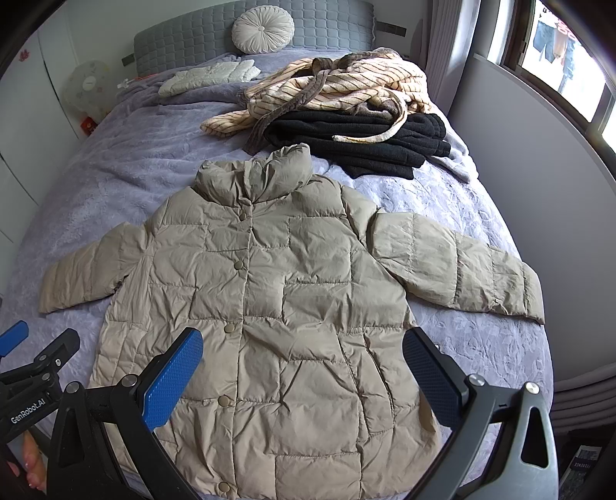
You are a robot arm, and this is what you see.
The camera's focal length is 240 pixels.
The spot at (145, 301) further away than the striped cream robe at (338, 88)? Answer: no
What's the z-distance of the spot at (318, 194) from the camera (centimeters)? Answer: 43.0 centimeters
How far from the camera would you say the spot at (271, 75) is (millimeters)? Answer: 659 millimeters
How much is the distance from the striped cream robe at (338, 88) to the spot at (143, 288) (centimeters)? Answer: 62.2 centimeters
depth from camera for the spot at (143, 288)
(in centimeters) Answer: 36.0 centimeters
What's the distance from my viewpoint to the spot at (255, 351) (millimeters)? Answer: 303 millimeters
